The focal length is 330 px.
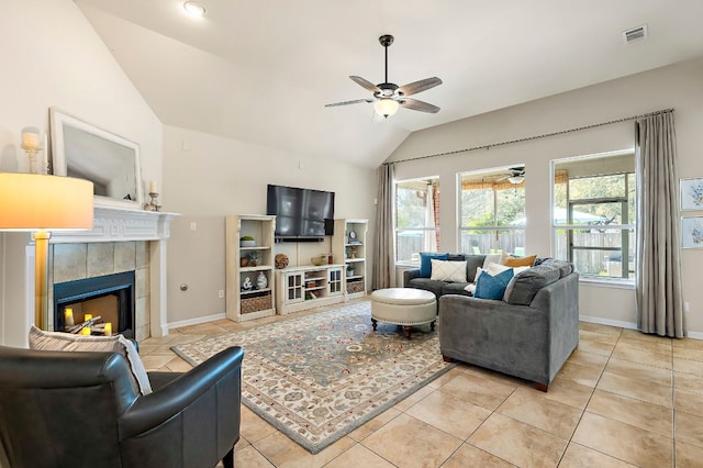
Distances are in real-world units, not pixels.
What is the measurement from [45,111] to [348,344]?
3236 mm

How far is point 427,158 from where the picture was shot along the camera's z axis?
6.05m

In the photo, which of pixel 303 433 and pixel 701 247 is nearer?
pixel 303 433

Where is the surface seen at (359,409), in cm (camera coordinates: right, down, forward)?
(6, 119, 224)

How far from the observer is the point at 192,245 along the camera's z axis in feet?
14.1

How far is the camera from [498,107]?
481 centimetres

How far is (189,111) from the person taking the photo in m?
4.00

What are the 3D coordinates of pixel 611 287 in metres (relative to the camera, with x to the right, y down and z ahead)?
(3.36, 0.69, 4.26)

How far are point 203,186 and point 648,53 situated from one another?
17.5 ft

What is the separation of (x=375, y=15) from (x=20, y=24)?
256 centimetres

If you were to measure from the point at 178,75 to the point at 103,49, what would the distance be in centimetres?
67

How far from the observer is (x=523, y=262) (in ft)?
13.4

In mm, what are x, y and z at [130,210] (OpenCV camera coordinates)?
(-2060, -220, 3066)

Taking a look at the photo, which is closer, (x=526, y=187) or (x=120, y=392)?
(x=120, y=392)

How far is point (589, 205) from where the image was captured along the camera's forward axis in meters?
4.58

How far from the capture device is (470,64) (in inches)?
143

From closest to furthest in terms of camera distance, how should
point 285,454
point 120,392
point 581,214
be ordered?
point 120,392 → point 285,454 → point 581,214

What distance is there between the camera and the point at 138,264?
11.9 feet

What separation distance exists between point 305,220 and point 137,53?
299 centimetres

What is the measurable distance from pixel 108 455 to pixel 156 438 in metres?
0.14

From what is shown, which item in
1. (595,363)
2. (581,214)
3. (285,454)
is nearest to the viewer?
(285,454)

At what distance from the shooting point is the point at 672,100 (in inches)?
151

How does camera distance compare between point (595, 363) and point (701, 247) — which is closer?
point (595, 363)
